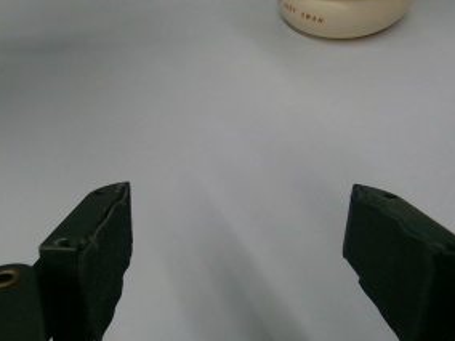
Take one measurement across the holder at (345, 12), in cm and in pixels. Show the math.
Physical span ≈ 8.9 cm
Edges: (281, 13), (404, 13)
Apparent span = 404 − 281 = 123 px
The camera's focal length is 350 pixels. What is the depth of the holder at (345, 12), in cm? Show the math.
Depth = focal length × physical span / apparent span = 350 × 8.9 / 123 = 25.3 cm
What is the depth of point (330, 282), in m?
0.16
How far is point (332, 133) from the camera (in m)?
0.21
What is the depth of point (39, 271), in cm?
6.9
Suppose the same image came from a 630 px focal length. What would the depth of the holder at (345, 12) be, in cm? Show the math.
Depth = focal length × physical span / apparent span = 630 × 8.9 / 123 = 45.6 cm
